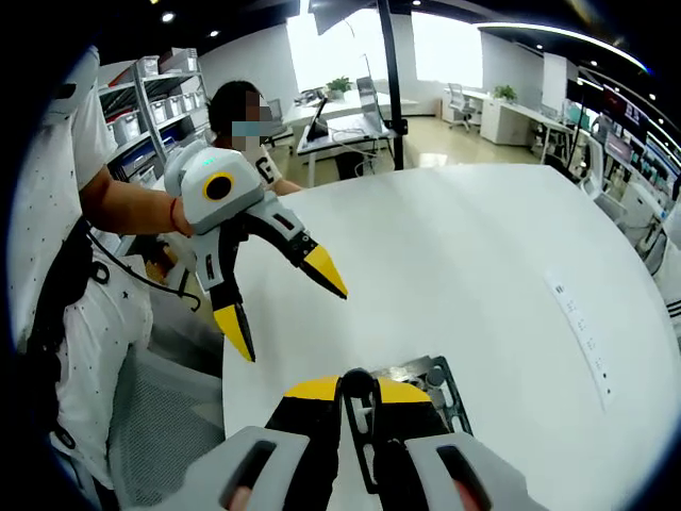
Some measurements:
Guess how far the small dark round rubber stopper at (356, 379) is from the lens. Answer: 0.1 m.
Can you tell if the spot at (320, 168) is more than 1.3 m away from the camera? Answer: Yes.
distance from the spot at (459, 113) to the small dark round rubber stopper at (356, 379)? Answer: 4.4 m.
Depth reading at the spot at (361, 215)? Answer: 0.5 m.
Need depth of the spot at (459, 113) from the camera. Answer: 2.9 m.
